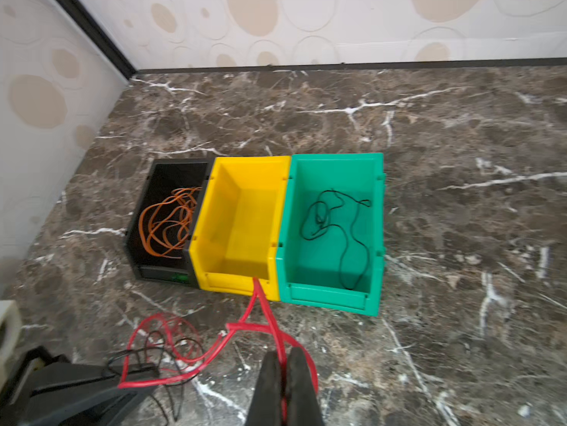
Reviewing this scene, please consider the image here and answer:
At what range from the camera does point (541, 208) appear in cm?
32.1

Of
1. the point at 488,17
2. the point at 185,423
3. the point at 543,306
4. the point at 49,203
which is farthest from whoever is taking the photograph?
the point at 49,203

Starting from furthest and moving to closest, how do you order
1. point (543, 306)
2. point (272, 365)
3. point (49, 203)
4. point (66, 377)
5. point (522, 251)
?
point (49, 203), point (522, 251), point (543, 306), point (66, 377), point (272, 365)

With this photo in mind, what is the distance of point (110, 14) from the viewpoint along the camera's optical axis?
615 millimetres

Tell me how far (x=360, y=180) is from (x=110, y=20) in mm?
713

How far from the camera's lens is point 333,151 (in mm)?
437

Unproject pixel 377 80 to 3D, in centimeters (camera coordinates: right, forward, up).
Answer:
(17.2, 47.1, 22.5)

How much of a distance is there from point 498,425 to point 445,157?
1.004 feet

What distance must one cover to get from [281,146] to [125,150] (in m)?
0.376

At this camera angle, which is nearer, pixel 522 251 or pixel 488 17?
pixel 522 251

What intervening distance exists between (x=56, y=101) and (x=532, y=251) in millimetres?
939

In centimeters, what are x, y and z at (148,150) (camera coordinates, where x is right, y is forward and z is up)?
(-29.5, 56.7, 12.7)

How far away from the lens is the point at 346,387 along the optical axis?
30.4 centimetres

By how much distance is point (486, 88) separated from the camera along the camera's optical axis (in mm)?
406

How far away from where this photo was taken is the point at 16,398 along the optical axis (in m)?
0.185

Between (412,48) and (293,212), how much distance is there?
0.389m

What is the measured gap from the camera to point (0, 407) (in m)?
0.179

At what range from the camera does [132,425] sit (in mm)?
352

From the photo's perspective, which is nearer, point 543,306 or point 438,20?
point 543,306

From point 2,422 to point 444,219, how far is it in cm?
45.9

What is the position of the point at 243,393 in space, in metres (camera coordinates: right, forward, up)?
(-0.052, 0.330, -0.220)

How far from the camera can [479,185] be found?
352 mm
